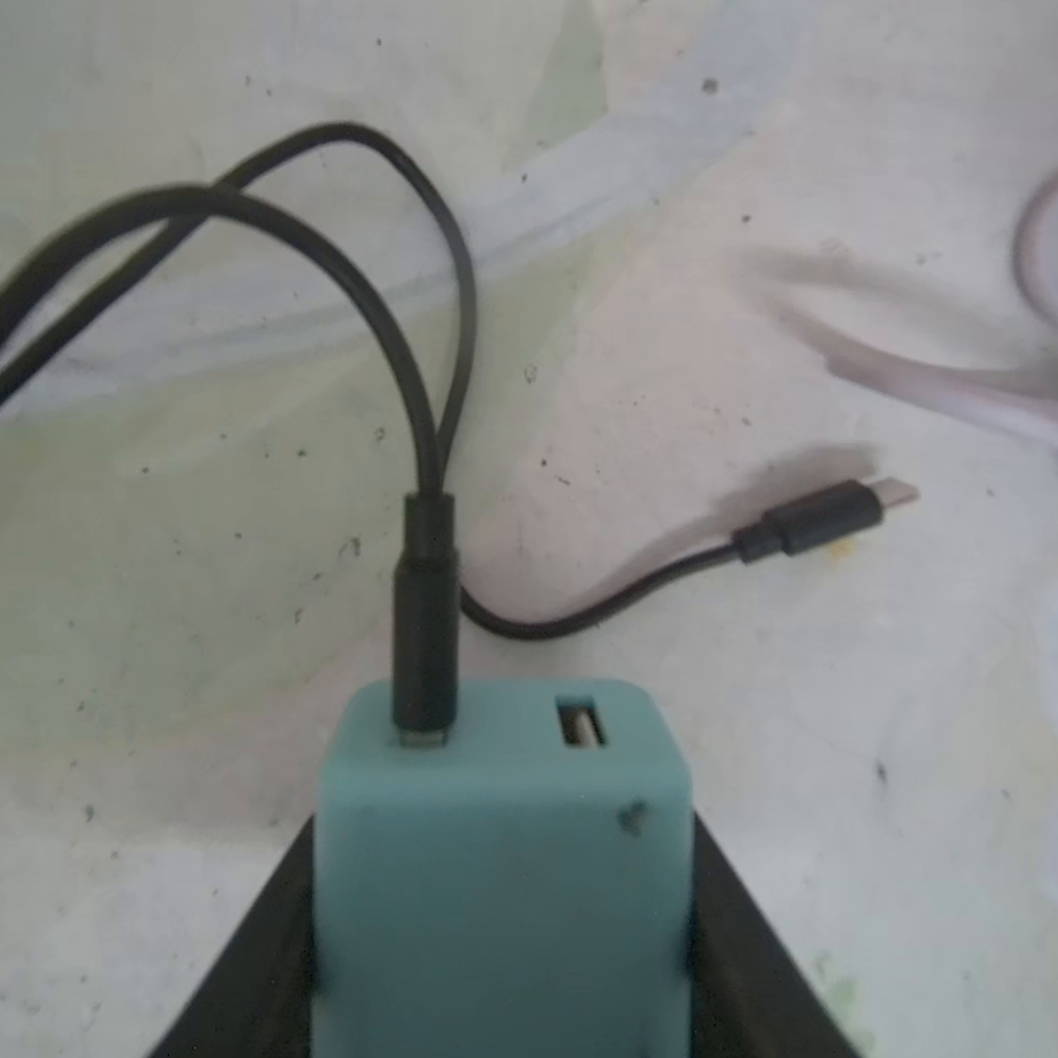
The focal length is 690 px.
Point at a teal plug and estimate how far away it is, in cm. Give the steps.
Location: (503, 847)
Endpoints: (313, 888), (692, 888)
Size in pixels = 692 - 313 = 379 px
Physical size ~ 3.9 cm
Distance from the camera = focal length * physical size / size in pixels = 690 * 3.9 / 379 = 7.1 cm
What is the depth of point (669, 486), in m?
0.122
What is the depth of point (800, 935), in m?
0.120
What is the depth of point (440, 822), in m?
0.069
